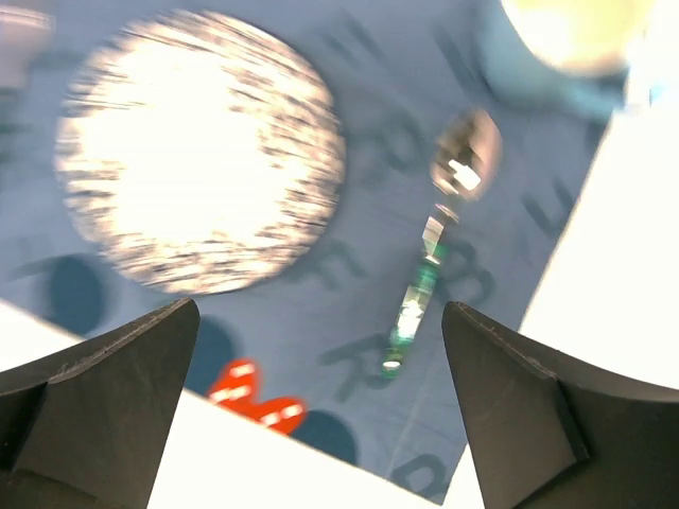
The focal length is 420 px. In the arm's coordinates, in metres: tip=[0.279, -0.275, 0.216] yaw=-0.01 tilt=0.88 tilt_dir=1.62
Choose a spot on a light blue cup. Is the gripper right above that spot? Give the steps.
Light blue cup: at (520, 80)
Where the gripper would land: (345, 280)
Offset right in the image ≈ 0.115 m
Offset up in the image ≈ 0.133 m
Image right, in the arm's axes = (cos(yaw), sin(yaw)) = (cos(-0.01), sin(-0.01)) = (1.000, -0.010)
Image up, in the arm's axes = (-sin(yaw), cos(yaw)) = (0.010, 1.000)
Move = offset right × image right + offset up × image up = 0.115 × (1.000, -0.010) + 0.133 × (0.010, 1.000) = (0.116, 0.132) m
Target = tip + move = (0.279, -0.275) + (0.116, 0.132) = (0.395, -0.143) m
Distance to move = √(0.116² + 0.132²) = 0.176 m
Lined up (within 0.02 m)? 0.176 ≥ 0.02, so no
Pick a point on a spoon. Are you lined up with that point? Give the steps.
Spoon: at (470, 145)
Where the gripper would land: (345, 280)
Offset right in the image ≈ 0.099 m
Offset up in the image ≈ 0.108 m
Image right, in the arm's axes = (cos(yaw), sin(yaw)) = (cos(-0.01), sin(-0.01)) = (1.000, -0.010)
Image up, in the arm's axes = (-sin(yaw), cos(yaw)) = (0.010, 1.000)
Move = offset right × image right + offset up × image up = 0.099 × (1.000, -0.010) + 0.108 × (0.010, 1.000) = (0.100, 0.107) m
Target = tip + move = (0.279, -0.275) + (0.100, 0.107) = (0.379, -0.168) m
Distance to move = √(0.100² + 0.107²) = 0.146 m
Lined up (within 0.02 m)? 0.146 ≥ 0.02, so no
